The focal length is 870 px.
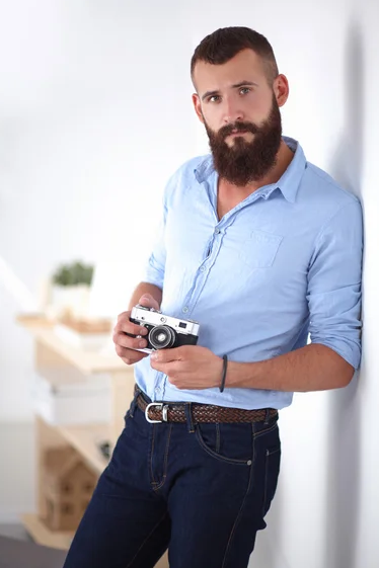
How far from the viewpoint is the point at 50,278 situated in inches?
159

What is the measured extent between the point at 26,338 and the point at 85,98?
4.59 feet

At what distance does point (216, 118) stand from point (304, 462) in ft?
2.66

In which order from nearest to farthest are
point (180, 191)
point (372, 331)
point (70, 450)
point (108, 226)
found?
point (372, 331)
point (180, 191)
point (70, 450)
point (108, 226)

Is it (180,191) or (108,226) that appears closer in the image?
(180,191)

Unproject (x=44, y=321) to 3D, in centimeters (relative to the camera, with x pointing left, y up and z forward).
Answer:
(63, -16, 373)

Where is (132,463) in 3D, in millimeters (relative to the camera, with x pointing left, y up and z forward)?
(108, -339, 1636)

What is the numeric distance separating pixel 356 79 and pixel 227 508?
0.79 metres

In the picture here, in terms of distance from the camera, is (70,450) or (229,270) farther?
(70,450)

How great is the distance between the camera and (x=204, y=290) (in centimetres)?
160

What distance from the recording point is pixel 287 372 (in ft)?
4.86

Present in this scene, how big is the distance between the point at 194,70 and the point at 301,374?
61cm

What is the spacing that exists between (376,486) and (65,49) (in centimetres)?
376

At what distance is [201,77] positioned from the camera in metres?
1.61

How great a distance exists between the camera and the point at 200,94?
163 cm

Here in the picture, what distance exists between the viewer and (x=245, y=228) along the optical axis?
1592 mm

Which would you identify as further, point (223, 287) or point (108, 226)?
point (108, 226)

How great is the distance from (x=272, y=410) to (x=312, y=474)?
36cm

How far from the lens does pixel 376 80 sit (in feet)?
4.76

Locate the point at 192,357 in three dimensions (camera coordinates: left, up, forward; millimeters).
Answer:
(-4, -125, 1458)

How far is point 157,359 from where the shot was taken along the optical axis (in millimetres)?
1495

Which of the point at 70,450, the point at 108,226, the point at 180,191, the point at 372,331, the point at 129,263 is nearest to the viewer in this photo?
the point at 372,331

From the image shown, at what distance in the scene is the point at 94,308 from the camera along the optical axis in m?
3.00
